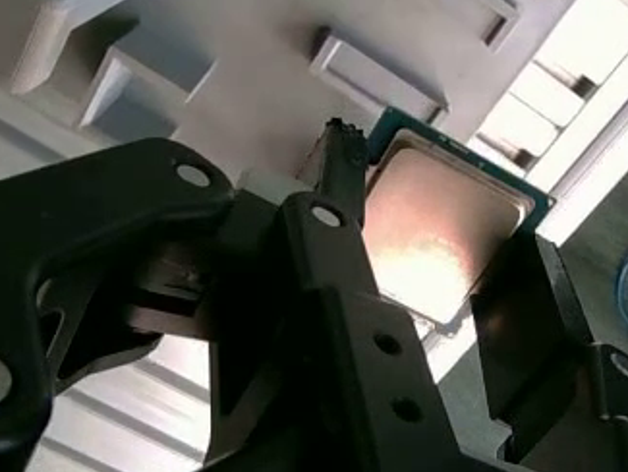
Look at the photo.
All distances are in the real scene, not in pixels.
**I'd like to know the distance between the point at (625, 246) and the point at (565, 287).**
I get 49.0 inches.

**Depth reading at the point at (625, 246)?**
It's about 50.4 inches away.

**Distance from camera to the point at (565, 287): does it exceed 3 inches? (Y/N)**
Y.

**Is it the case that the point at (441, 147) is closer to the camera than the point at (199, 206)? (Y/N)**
N.

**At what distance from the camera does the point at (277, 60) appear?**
The depth is 12.6 inches.

